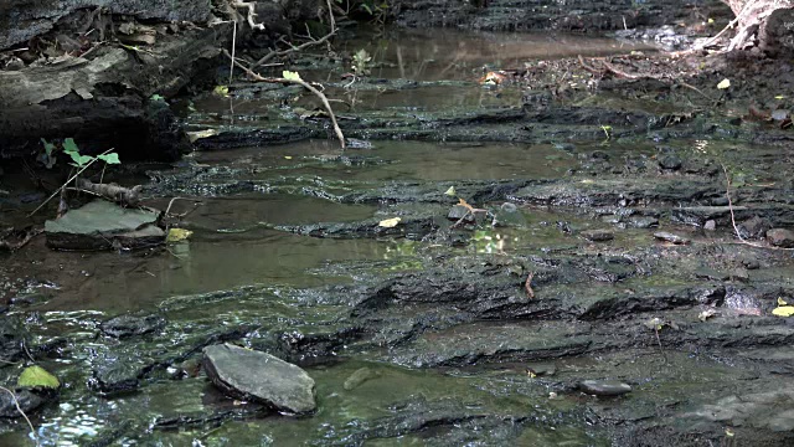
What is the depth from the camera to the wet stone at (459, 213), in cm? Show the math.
Edges: (447, 214), (475, 217)
Real size across the line of sight ≈ 17.6 cm
Apparent size = √((475 − 447)² + (217 − 214)²) = 28 px
Focal length ≈ 770 px
Distance from the camera = focal length × real size / apparent size = 770 × 17.6 / 28 = 484.0 cm
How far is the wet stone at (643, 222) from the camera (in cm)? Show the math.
Edges: (628, 222), (658, 222)
Real size across the line of sight ≈ 18.8 cm
Apparent size = 658 − 628 = 30 px
Distance from the camera = focal length × real size / apparent size = 770 × 18.8 / 30 = 482.5 cm
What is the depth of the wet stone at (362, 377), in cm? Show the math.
Edges: (343, 388), (375, 370)
Real size across the line of sight ≈ 15.5 cm
Apparent size = √((375 − 343)² + (388 − 370)²) = 37 px
Distance from the camera = focal length × real size / apparent size = 770 × 15.5 / 37 = 322.6 cm
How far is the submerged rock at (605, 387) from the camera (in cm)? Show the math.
Edges: (578, 386), (632, 389)
Real size across the line of sight ≈ 21.9 cm
Apparent size = √((632 − 578)² + (389 − 386)²) = 54 px
Distance from the camera = focal length × real size / apparent size = 770 × 21.9 / 54 = 312.3 cm
